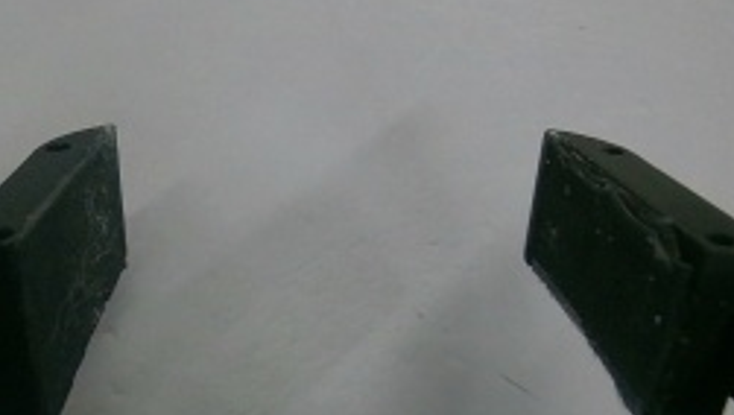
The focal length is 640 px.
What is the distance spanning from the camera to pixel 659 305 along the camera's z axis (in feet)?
0.26

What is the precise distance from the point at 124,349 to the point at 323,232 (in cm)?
4.2

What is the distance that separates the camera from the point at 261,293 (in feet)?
0.38

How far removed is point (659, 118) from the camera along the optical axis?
0.16m

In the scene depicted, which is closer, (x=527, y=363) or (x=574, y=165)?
(x=574, y=165)

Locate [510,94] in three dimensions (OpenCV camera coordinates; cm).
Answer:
(3.2, -2.6, 14.8)

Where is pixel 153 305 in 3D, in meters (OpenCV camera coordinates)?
(-0.038, 0.017, 0.108)

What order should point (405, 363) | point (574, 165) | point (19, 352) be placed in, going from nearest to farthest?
1. point (19, 352)
2. point (574, 165)
3. point (405, 363)

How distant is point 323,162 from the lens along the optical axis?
12.8 centimetres

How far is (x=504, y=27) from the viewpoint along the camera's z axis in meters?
0.16

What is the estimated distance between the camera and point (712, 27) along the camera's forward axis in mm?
176

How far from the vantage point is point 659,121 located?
15.9 cm

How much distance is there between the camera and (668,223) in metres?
0.08

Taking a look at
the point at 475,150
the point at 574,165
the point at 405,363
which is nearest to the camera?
the point at 574,165

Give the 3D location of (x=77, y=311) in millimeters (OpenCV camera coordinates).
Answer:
(-38, 14, 79)

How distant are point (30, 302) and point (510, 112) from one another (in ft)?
0.36

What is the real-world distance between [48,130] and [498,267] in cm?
9.2

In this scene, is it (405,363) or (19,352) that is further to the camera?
(405,363)

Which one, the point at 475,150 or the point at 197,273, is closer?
the point at 197,273

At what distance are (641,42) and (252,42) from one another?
99 mm

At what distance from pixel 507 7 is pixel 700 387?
0.343 ft

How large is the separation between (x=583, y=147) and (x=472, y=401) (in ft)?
0.17

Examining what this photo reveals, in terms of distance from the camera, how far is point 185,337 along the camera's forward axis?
0.355 feet
